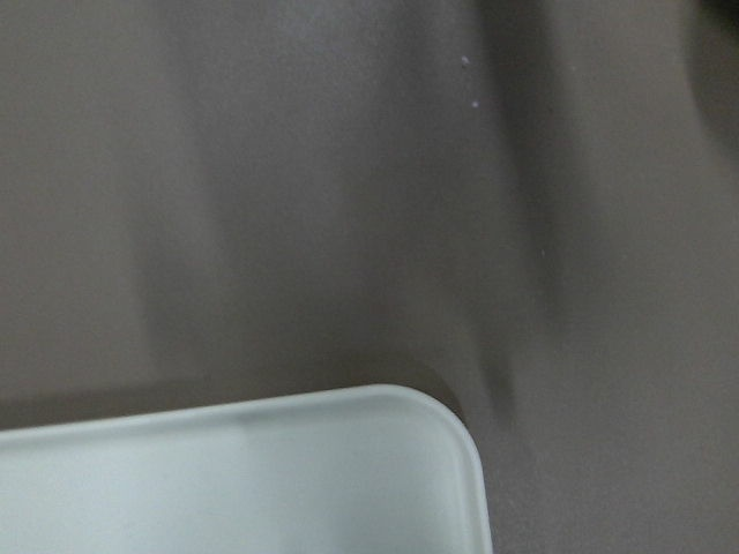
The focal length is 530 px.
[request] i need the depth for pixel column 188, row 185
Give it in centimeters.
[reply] 20.3
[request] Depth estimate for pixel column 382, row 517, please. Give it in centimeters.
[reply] 20.1
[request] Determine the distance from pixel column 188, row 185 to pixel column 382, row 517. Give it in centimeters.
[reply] 14.5
